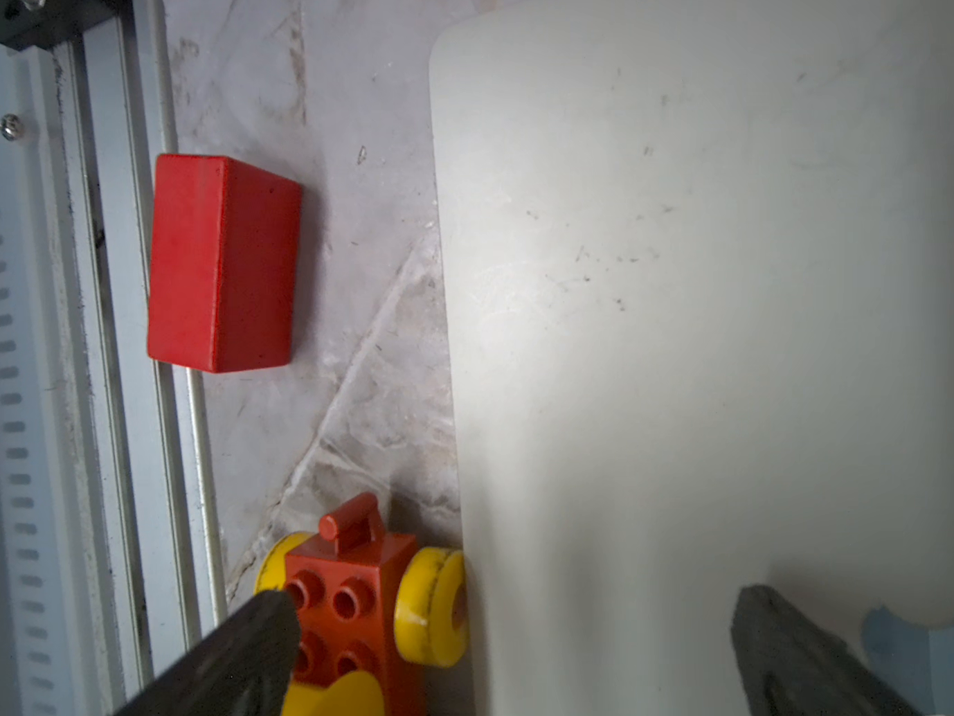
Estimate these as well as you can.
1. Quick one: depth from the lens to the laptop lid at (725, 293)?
approximately 0.110 meters
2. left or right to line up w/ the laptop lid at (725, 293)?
right
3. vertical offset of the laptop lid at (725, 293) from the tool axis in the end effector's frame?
up: 0.049 meters
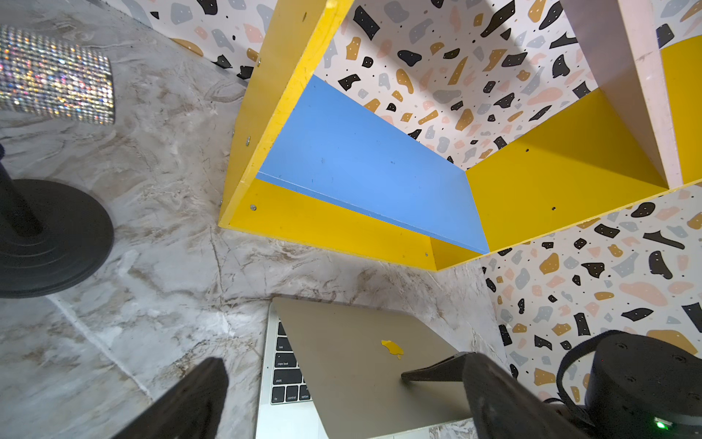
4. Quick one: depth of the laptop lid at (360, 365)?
approximately 0.276 meters
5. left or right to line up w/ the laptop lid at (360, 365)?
right
